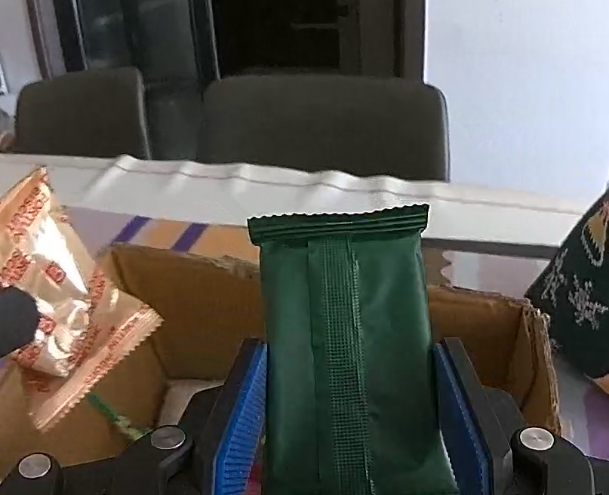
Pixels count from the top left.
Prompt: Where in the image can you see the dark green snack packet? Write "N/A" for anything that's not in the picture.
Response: 352,370

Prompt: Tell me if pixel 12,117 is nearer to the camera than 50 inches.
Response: no

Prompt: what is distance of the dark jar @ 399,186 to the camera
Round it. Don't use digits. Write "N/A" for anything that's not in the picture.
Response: N/A

